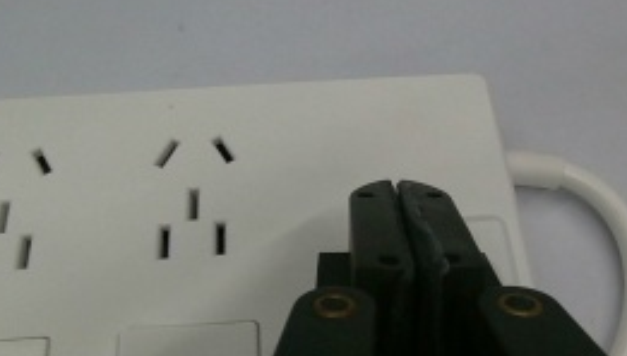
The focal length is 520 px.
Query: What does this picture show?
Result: A black gripper is positioned over a white power strip with slotted sockets and a white cable, on a plain greyish surface.
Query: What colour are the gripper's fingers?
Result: The gripper's fingers are black.
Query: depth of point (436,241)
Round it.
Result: 8 cm
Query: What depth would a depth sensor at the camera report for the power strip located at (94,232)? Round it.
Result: 12 cm
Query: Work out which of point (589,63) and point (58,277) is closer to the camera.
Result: Point (58,277)
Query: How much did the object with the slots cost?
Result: Can't tell from the photo.
